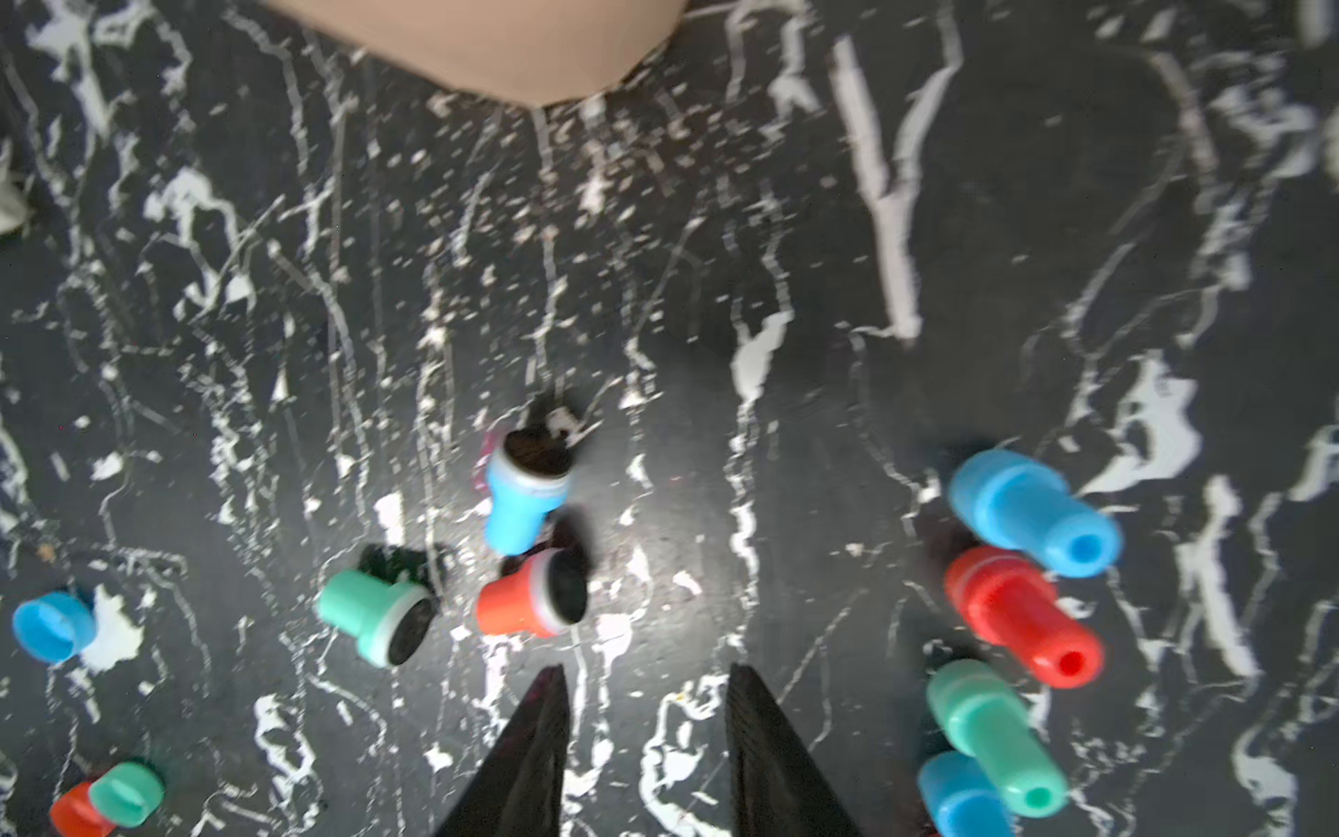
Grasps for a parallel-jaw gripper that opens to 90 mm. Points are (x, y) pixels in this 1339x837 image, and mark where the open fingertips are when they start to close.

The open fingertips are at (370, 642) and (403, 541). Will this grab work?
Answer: Yes

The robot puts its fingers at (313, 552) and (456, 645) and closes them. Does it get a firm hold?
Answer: Yes

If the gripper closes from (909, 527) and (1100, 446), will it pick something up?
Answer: Yes

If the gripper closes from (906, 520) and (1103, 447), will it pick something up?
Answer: Yes

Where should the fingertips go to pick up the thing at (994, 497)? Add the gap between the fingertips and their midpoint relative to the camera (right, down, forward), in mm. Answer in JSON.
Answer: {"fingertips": [[926, 525], [1086, 462]], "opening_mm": 48, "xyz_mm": [110, 20, 145]}

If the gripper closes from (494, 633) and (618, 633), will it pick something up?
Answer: No

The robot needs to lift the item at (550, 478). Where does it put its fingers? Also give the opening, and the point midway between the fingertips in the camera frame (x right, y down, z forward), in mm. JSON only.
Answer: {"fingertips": [[481, 538], [590, 532]], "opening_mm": 39, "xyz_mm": [-40, 36, 164]}

